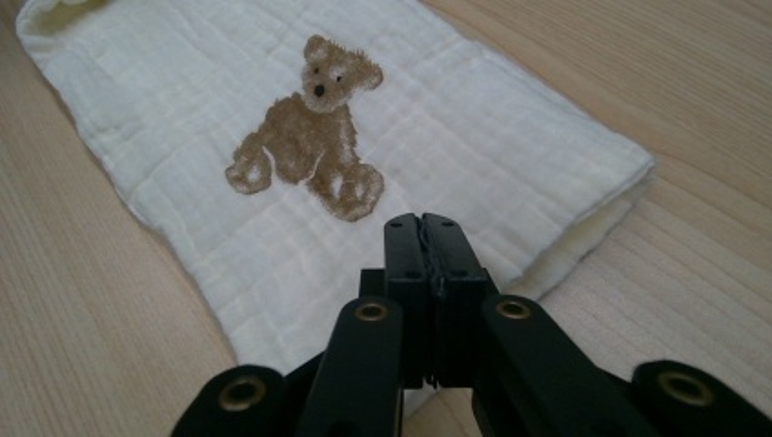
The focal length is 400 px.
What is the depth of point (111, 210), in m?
0.154
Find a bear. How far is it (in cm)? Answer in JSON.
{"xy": [310, 137], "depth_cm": 16.2}
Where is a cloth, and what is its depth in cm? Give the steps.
Location: (456, 137)
Edges: (117, 186), (647, 186)
Apparent span = 647 - 117 = 530 px
Physical span ≈ 20.3 cm
Distance = focal length · physical span / apparent span = 400 · 20.3 / 530 = 15.3 cm
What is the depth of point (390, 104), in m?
0.164
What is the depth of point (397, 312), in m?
0.069
